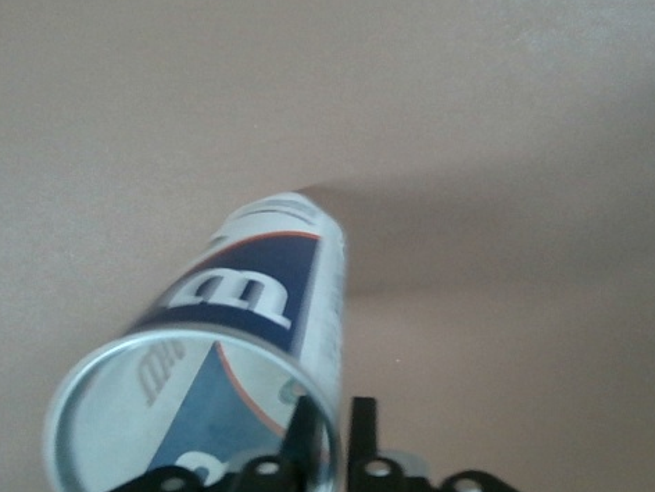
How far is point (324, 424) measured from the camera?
147 millimetres

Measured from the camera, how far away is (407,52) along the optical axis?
0.318 meters

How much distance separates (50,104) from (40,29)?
1.76 inches

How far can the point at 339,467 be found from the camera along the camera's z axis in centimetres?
14.3

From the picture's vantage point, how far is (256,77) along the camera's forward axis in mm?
331

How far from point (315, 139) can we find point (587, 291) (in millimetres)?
195

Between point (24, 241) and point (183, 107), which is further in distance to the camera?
point (24, 241)

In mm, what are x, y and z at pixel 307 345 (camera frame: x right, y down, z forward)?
(-5, 26, 144)

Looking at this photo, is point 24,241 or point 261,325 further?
point 24,241

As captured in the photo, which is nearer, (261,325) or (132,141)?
(261,325)

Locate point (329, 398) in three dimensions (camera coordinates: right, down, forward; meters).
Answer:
(0.001, 0.039, 0.139)

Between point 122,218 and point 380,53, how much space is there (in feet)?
0.631

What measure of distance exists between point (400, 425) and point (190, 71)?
10.31 inches

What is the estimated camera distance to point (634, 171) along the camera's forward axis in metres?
0.312

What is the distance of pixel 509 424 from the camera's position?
0.345m

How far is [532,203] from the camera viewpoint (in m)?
0.323

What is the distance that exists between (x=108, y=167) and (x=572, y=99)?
0.289 meters

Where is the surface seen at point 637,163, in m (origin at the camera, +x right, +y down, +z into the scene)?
(0.189, -0.050, 0.312)

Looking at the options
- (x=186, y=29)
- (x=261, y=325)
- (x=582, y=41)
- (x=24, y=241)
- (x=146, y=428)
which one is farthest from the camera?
(x=24, y=241)

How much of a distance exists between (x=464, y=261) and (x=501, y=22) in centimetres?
14.5

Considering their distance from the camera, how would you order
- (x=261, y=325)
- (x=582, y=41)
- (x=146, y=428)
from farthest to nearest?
(x=582, y=41), (x=146, y=428), (x=261, y=325)

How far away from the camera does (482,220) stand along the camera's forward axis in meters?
0.328

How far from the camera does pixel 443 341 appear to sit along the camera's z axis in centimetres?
34.2
